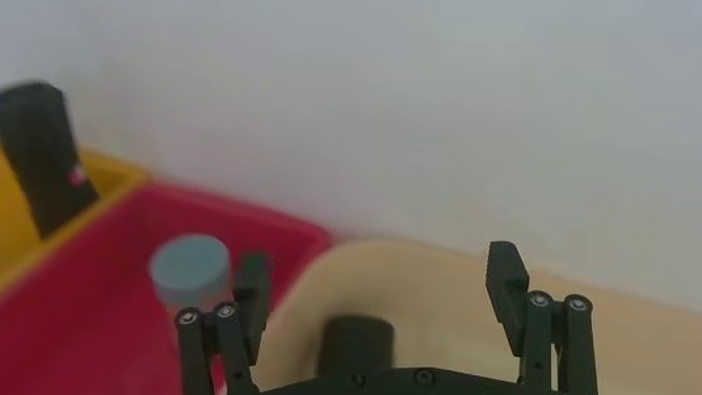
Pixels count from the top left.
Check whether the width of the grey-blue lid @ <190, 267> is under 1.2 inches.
nope
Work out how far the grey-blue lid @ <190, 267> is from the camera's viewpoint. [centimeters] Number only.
33.1
